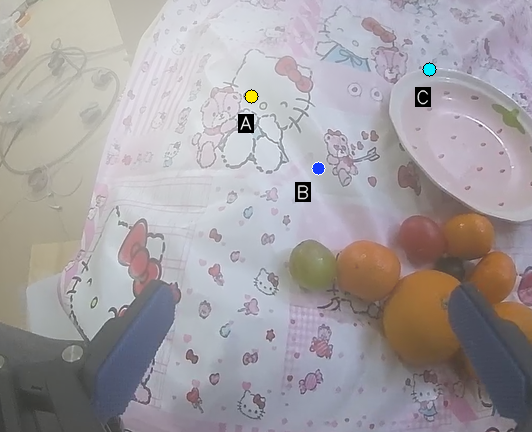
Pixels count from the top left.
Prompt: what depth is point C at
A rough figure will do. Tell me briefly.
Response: Point C appears at a camera distance of 12 in.

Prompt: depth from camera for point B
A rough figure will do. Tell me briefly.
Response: The camera depth at point B is 10 in.

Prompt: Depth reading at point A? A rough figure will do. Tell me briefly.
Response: Measured from the camera, point A is 11 in away.

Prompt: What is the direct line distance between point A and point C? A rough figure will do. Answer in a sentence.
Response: The straight-line distance between point A and point C is 8 in.

